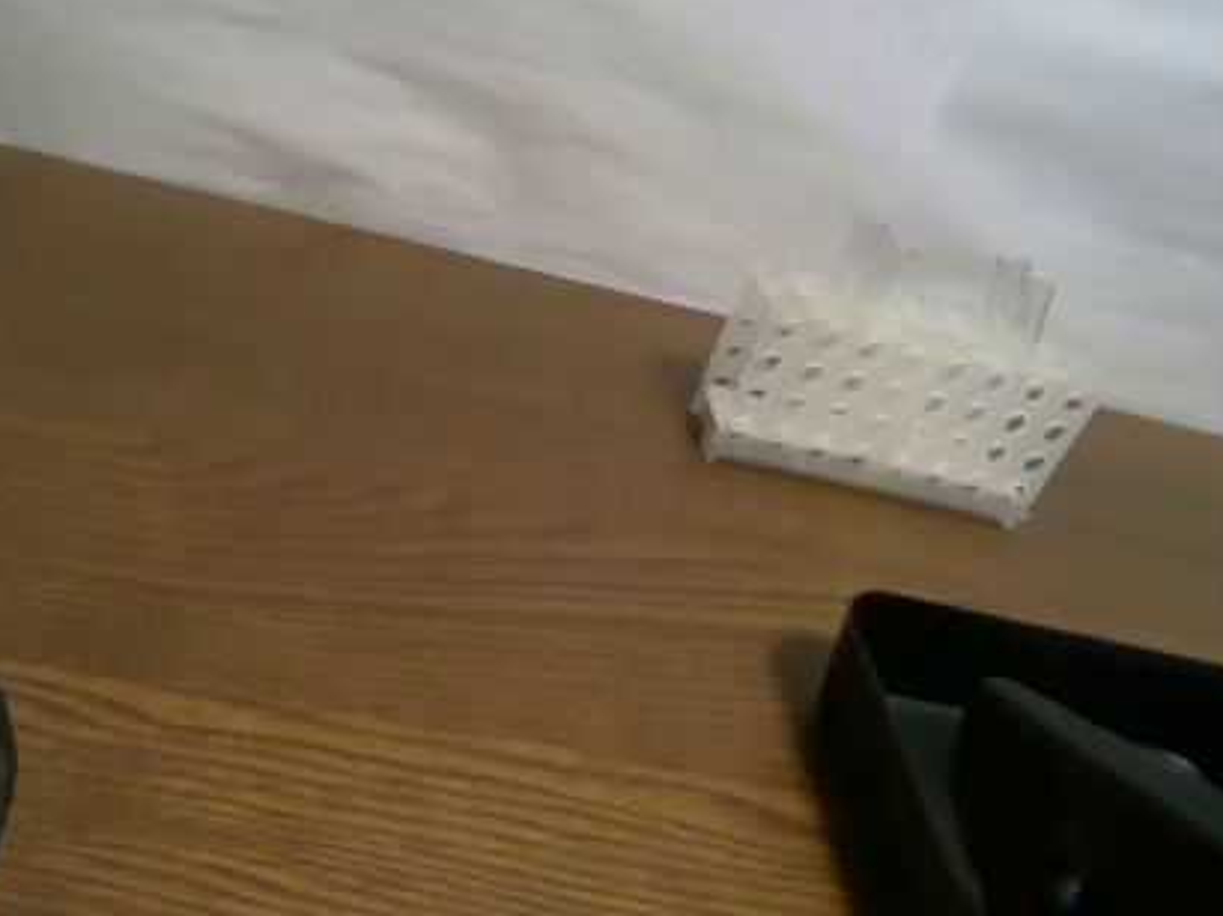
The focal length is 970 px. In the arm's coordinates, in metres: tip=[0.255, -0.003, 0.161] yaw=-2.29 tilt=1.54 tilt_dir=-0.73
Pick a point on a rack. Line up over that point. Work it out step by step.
Rack: pixel (899, 395)
Where the gripper would land: below the picture
Offset right in the picture ≈ 0.227 m
Offset up in the picture ≈ 0.372 m
Picture right, in the arm's axes = (cos(yaw), sin(yaw)) = (cos(-2.29), sin(-2.29)) = (-0.659, -0.752)
Picture up, in the arm's axes = (-sin(yaw), cos(yaw)) = (0.752, -0.659)
Move = offset right × picture right + offset up × picture up = 0.227 × (-0.659, -0.752) + 0.372 × (0.752, -0.659) = (0.130, -0.416) m
New position = tip + move = (0.255, -0.003) + (0.130, -0.416) = (0.385, -0.419) m
Distance to move = √(0.130² + (-0.416)²) = 0.436 m
Lined up to begin with (within 0.02 m)? 0.436 ≥ 0.02, so no
